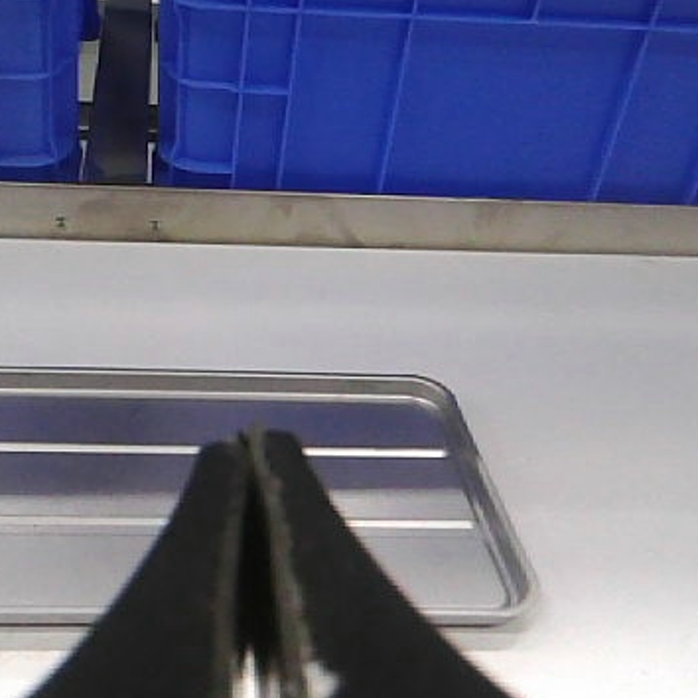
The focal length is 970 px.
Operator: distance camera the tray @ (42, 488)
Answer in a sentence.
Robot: It's about 15.3 inches away.
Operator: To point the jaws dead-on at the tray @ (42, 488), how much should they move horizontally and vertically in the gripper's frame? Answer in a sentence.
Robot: The gripper should go 3.2 inches left and 6.2 inches down.
